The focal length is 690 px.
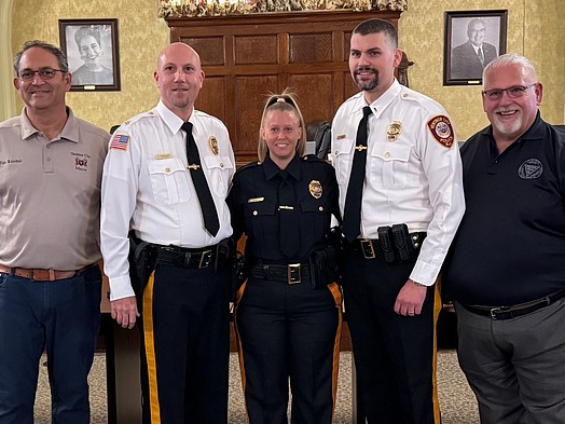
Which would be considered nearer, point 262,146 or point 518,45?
point 262,146

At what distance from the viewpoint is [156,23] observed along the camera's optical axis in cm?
664

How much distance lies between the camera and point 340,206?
2442 millimetres

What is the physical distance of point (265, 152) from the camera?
2436mm

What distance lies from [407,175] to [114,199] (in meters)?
0.98

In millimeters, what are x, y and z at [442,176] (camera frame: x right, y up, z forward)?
(518, 116, 2222)

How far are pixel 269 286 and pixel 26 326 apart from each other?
0.84m

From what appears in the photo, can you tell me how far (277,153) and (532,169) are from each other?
828 mm

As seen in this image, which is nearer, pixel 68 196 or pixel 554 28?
pixel 68 196

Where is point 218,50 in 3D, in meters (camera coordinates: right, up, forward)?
(-0.62, 1.55, 6.53)

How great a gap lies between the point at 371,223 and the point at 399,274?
191mm

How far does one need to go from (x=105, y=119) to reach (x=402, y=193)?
509 centimetres

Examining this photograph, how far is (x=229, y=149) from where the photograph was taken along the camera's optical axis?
102 inches

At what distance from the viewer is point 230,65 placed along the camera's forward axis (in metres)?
6.54

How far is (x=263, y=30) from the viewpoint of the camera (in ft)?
21.2

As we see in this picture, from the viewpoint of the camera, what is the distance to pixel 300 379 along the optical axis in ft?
7.84

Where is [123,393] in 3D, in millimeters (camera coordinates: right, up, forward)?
(-684, -778, 2998)

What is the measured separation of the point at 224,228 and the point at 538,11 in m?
5.12

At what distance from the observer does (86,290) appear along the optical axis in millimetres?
2436

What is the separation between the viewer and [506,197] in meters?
2.13

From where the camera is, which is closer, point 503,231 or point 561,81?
point 503,231
